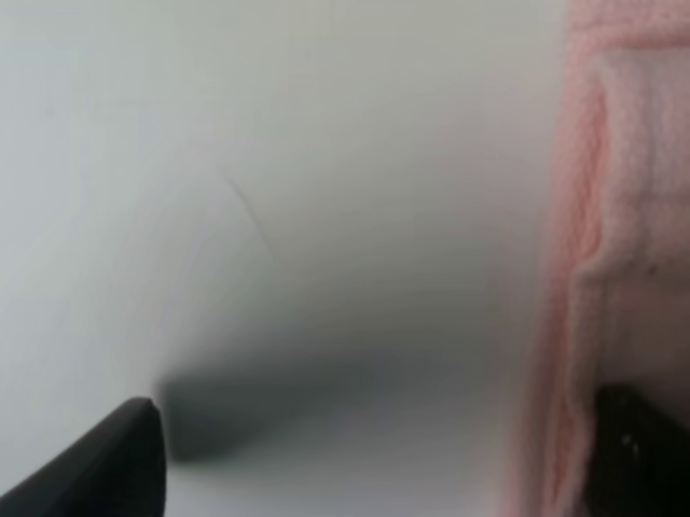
how much farther is the surface at (x=326, y=498) compared to the surface at (x=187, y=194)
(Unit: mm) Just the number.
20

Find the depth of the surface at (x=54, y=215). (Unit: mm) Just the number.
106

Depth to the surface at (x=553, y=89), please. (Unit: mm) Just the number.
97

